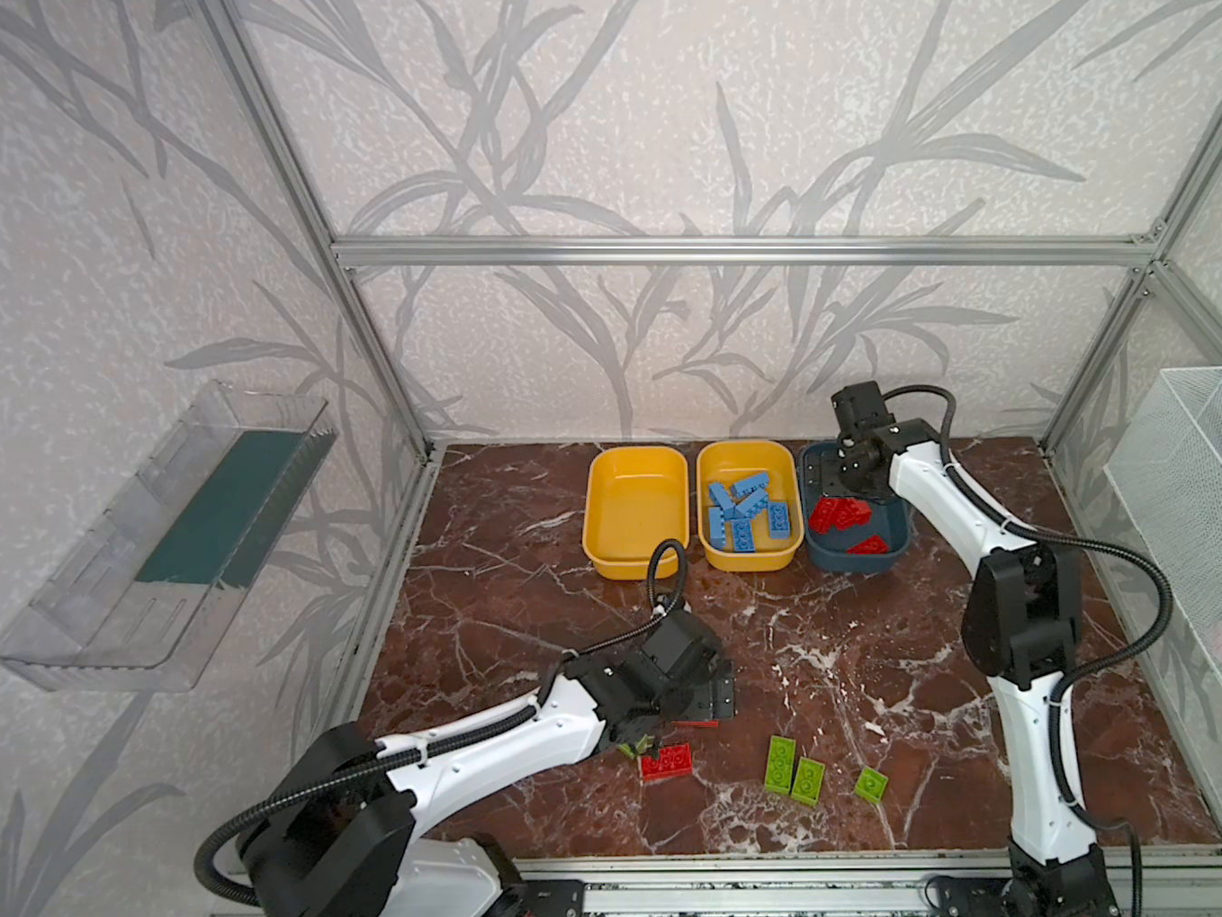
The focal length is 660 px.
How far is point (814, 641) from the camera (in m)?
0.977
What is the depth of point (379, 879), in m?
0.402
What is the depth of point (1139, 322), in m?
1.030
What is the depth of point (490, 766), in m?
0.488
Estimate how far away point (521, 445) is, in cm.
123.4
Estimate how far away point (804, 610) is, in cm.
100.8
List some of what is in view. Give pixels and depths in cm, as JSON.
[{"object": "small green lego brick", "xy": [871, 785], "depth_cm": 82.8}]
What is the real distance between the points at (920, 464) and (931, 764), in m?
0.413
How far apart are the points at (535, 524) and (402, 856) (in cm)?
71.8
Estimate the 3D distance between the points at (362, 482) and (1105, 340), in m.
1.231
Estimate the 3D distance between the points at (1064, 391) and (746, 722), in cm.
82.2
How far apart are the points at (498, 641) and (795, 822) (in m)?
0.486
